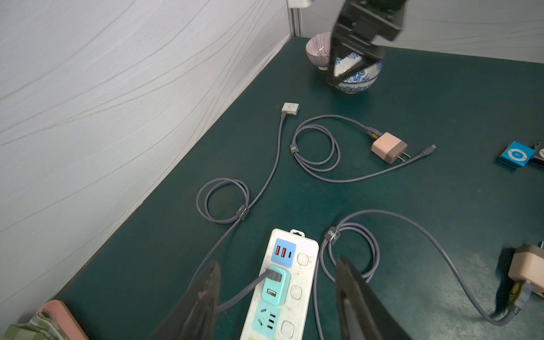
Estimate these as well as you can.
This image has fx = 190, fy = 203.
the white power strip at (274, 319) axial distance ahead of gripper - 3 in
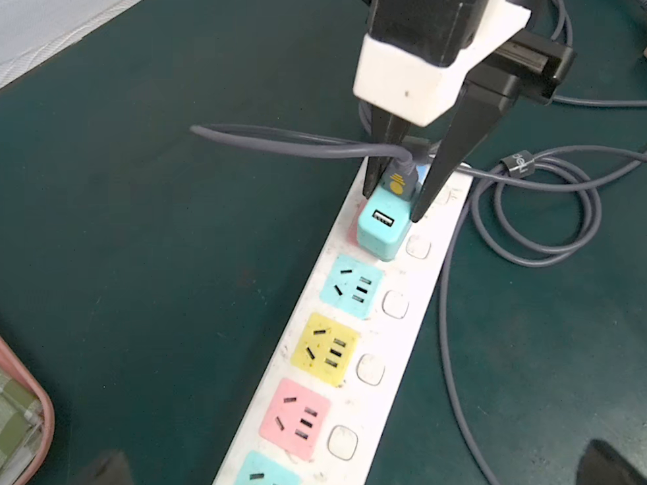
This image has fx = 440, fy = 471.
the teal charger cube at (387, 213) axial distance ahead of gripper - 7 in
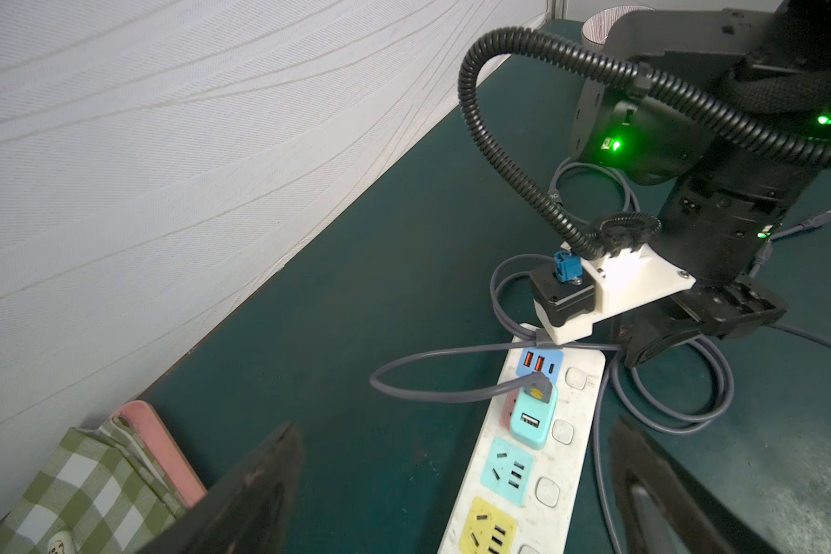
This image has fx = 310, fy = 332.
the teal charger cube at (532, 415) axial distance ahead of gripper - 4 in
